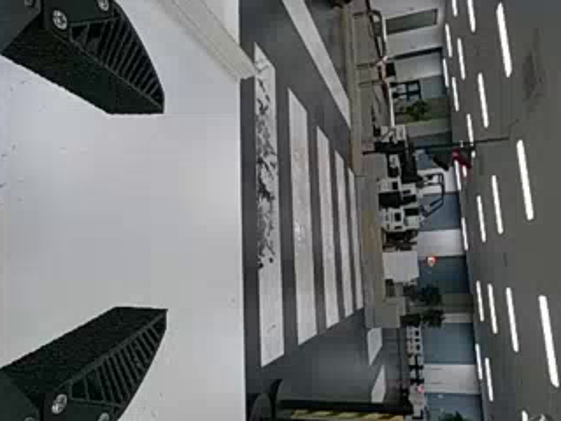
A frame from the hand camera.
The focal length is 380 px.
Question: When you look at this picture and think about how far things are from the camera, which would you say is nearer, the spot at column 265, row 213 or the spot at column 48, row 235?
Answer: the spot at column 48, row 235

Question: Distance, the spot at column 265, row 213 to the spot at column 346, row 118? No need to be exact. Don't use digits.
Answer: four hundred twelve centimetres

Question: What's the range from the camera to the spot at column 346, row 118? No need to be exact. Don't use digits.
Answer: six hundred thirty-two centimetres

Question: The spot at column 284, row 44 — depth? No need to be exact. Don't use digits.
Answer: three hundred forty-seven centimetres

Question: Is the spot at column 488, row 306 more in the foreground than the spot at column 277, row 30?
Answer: no

